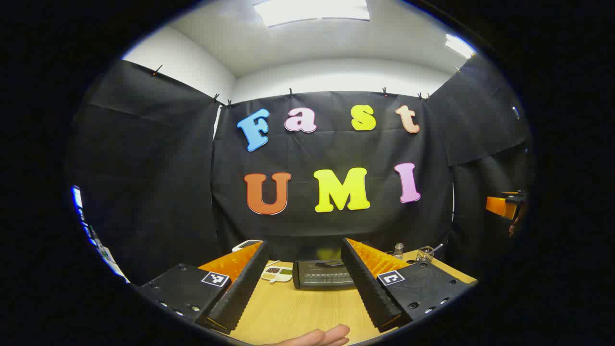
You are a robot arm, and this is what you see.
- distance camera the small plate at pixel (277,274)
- 58.7 cm from the camera.
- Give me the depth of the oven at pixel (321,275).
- Roughly 44.1 cm.
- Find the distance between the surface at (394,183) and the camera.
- 82.5 cm.
